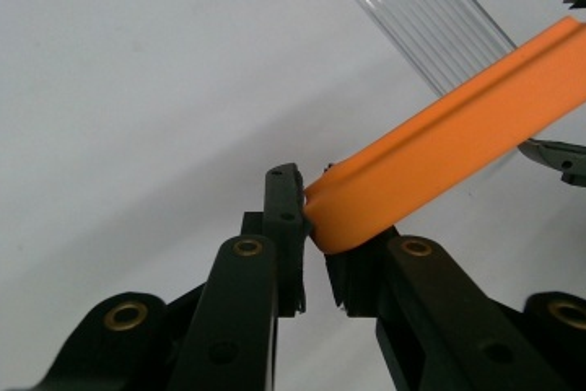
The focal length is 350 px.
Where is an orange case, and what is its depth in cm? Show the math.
Pixel: (370, 191)
Opposite edges: (445, 96), (488, 164)
Size in pixels = sqrt((488 - 445)**2 + (164 - 96)**2) = 80 px
True size ~ 2.0 cm
Distance = focal length * true size / size in pixels = 350 * 2.0 / 80 = 8.8 cm
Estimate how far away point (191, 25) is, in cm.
26.6
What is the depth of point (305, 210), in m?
0.093
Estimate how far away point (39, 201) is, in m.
0.215
